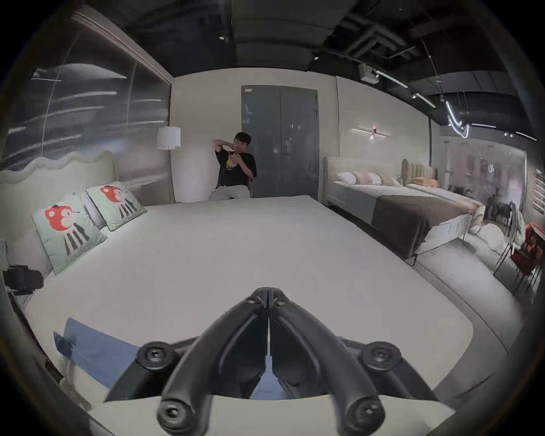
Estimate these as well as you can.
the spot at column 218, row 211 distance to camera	106.3 cm
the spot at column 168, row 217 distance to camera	96.2 cm
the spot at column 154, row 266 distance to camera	45.5 cm
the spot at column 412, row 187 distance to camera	293.3 cm
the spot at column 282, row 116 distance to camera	260.5 cm
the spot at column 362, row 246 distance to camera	58.5 cm
